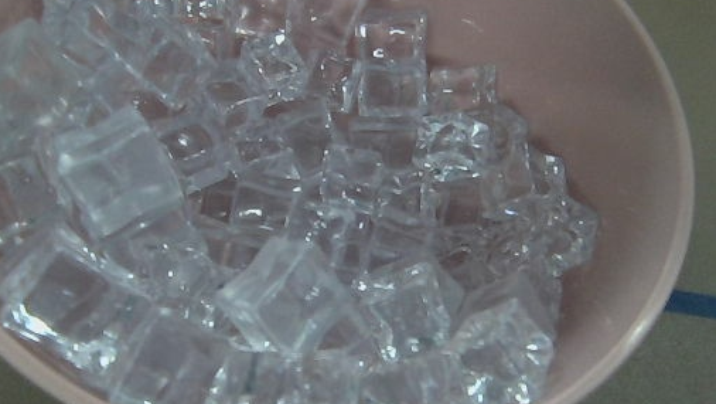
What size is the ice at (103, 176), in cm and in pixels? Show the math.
Actual size: about 2.6 cm
Edge pixels: (65, 192), (165, 151)
Apparent size = sqrt((165 - 65)^2 + (192 - 151)^2) = 108 px
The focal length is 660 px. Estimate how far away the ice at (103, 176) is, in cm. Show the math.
Depth = focal length * actual size / apparent size = 660 * 2.6 / 108 = 15.9 cm
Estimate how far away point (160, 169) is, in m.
0.168
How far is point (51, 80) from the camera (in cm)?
17.4
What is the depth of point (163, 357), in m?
0.142
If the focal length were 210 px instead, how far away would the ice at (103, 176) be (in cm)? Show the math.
Depth = focal length * actual size / apparent size = 210 * 2.6 / 108 = 5.1 cm
